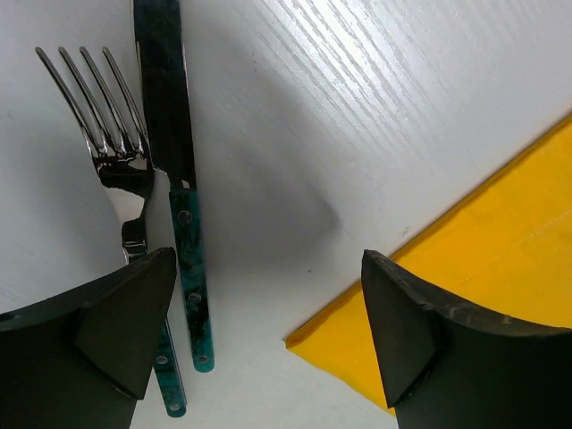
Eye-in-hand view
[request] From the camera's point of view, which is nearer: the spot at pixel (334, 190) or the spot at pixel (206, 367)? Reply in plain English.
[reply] When the spot at pixel (334, 190) and the spot at pixel (206, 367) are compared by distance to the camera, the closer is the spot at pixel (334, 190).
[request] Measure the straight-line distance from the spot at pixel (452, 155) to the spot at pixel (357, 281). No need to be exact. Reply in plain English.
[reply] The straight-line distance between the spot at pixel (452, 155) and the spot at pixel (357, 281) is 79 mm.
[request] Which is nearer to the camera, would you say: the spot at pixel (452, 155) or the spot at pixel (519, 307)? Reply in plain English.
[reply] Between the spot at pixel (519, 307) and the spot at pixel (452, 155), the nearer to the camera turns out to be the spot at pixel (452, 155).
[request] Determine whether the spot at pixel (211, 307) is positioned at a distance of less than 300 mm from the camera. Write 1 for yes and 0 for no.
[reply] 1
